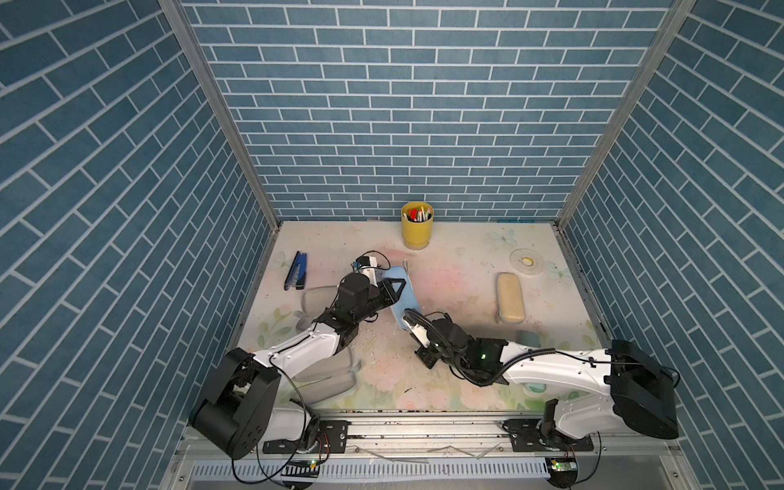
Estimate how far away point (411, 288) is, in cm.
85.5
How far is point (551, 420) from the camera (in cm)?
65.7
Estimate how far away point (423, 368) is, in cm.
86.6
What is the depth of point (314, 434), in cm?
67.2
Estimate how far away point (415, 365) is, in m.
0.869
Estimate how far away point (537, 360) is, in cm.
52.8
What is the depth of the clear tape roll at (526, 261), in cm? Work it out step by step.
Physical size: about 12.3 cm
Endpoints: (509, 261), (543, 261)
Size in pixels = 543 - 509 = 34 px
Focal length: about 300 px
Distance from the camera = focal length * physical size / size in pixels = 300 * 12.3 / 34 = 108.5 cm
